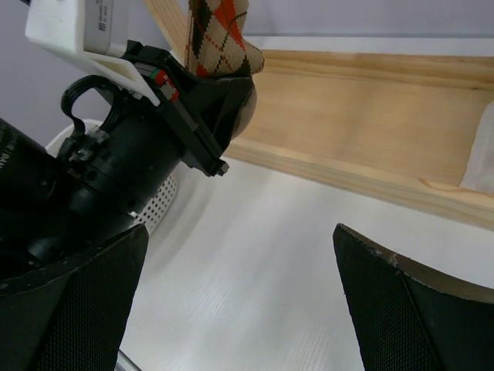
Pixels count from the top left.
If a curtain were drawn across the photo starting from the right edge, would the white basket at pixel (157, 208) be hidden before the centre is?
no

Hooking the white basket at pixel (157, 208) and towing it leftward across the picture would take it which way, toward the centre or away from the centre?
away from the centre

